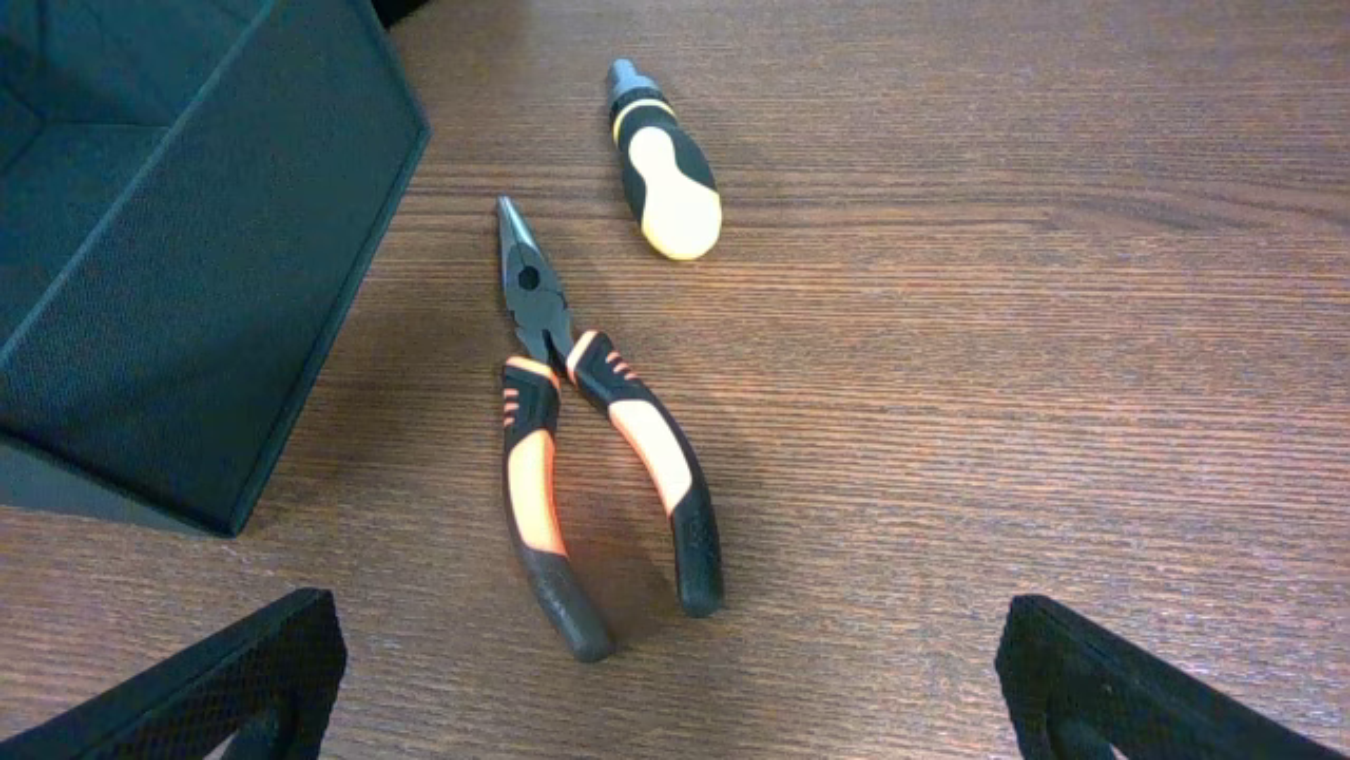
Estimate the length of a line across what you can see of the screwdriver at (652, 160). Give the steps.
Real size ~ 2.5 cm
Edges: (623, 173), (692, 143)
Size in pixels = sqrt((692 - 623)**2 + (173 - 143)**2) = 75 px
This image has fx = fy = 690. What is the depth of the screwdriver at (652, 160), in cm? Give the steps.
Depth = focal length * real size / size in pixels = 690 * 2.5 / 75 = 23.0 cm
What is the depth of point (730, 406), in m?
0.210
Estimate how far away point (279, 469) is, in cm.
21.8
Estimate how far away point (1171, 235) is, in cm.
22.3
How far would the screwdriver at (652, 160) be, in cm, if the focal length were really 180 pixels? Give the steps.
Depth = focal length * real size / size in pixels = 180 * 2.5 / 75 = 6.0 cm
